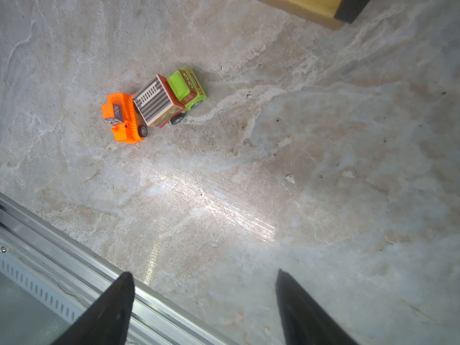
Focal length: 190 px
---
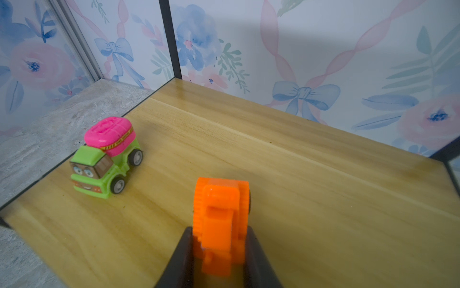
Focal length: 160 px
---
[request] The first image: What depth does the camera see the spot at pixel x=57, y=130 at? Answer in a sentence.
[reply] Its depth is about 21.1 centimetres.
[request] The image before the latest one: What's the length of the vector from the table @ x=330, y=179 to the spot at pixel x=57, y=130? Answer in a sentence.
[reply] The distance is about 30.0 centimetres.
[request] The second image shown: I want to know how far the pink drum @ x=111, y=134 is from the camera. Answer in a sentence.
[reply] I'd say 11.0 centimetres.
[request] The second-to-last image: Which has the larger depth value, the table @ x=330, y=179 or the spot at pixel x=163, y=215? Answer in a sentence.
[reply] That's the spot at pixel x=163, y=215.
